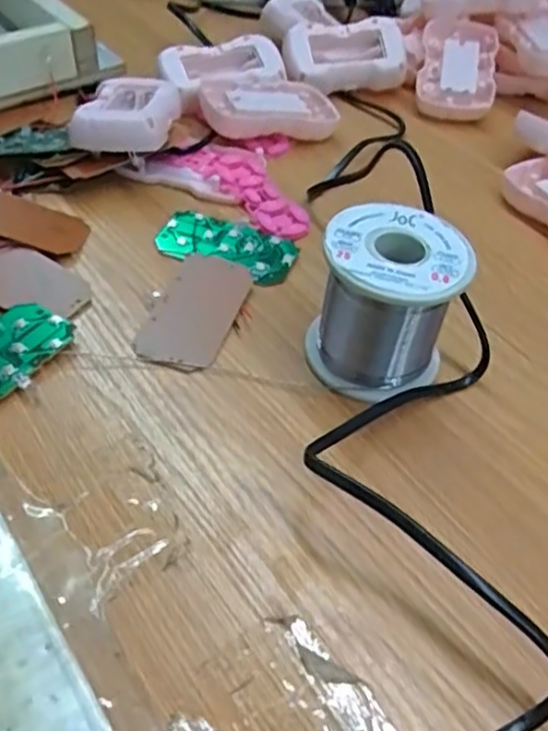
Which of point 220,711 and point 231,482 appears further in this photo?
point 231,482

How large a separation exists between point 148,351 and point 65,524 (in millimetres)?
90

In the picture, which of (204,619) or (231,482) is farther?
(231,482)

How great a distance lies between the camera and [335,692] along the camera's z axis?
0.747ft

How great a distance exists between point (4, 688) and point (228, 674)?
0.069 m

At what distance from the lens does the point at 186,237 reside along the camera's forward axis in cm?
38.1

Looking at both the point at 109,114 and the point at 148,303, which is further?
the point at 109,114

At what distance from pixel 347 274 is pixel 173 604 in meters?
0.141

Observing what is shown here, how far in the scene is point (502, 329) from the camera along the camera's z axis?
13.91 inches

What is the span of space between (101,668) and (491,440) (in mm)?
184

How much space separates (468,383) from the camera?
1.070 ft

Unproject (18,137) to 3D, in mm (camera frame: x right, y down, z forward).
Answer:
(-152, -136, 420)

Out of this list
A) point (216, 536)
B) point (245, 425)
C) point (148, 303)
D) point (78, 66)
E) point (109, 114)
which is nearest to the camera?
point (216, 536)

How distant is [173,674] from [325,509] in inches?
3.30

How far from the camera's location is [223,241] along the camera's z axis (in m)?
0.382

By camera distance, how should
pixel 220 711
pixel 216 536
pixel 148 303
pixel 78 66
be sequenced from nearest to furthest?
pixel 220 711 < pixel 216 536 < pixel 148 303 < pixel 78 66

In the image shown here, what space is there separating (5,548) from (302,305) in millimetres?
187

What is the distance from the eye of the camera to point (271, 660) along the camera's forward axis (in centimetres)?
23.2

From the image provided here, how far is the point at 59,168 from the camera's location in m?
0.405

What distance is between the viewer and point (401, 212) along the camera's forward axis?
311mm

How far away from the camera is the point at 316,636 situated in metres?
0.239

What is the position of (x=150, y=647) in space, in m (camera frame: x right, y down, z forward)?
(-0.041, 0.093, 0.231)

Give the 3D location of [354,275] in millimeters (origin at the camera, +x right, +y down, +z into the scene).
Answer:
(32, -36, 280)
